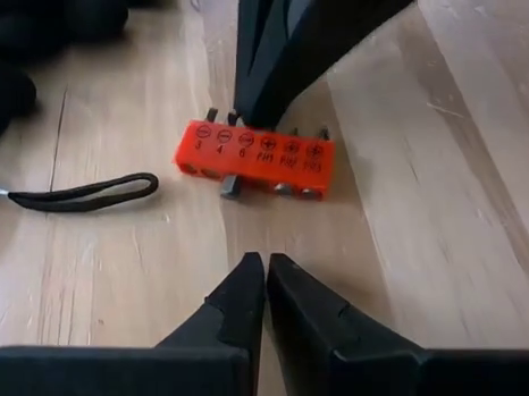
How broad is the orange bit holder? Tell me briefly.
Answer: The orange bit holder: about 1.8 cm.
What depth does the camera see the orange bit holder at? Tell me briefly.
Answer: Roughly 11.4 cm from the viewpoint.
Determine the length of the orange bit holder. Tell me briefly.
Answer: I make the orange bit holder about 4.9 cm.
